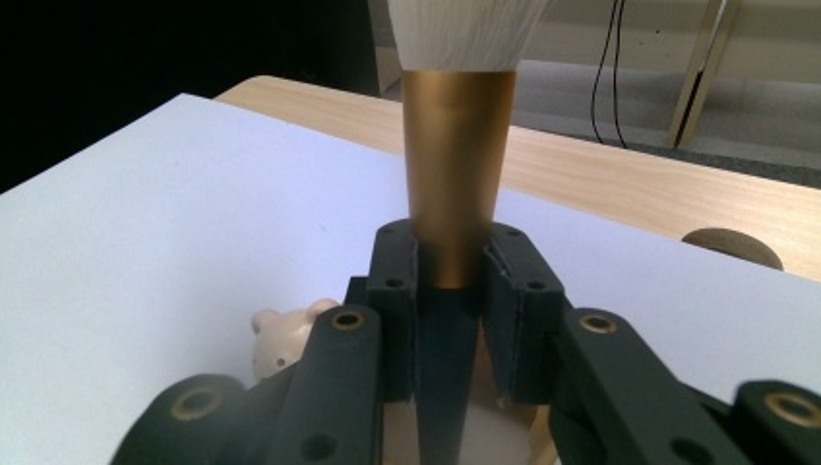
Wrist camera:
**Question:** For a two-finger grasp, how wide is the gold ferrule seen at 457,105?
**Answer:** Looks like 1.8 centimeters.

